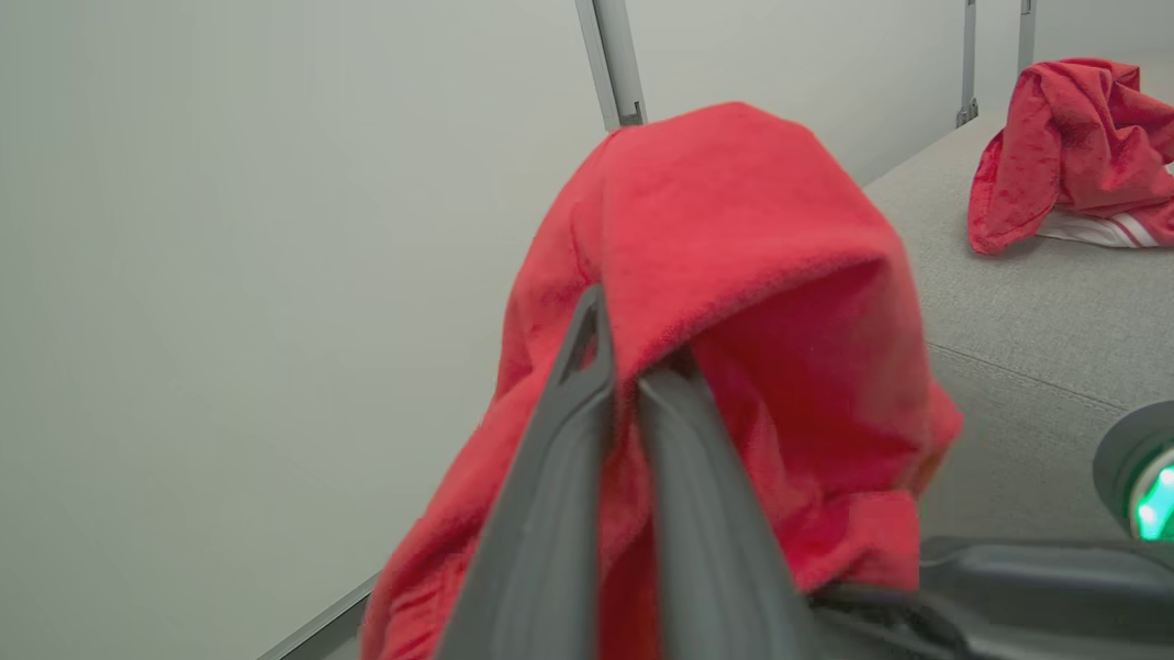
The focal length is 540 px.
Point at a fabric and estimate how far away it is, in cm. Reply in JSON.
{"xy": [1074, 183], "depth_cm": 41.9}
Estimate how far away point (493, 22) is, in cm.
61.9
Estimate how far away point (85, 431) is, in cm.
46.0
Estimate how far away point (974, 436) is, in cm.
39.6
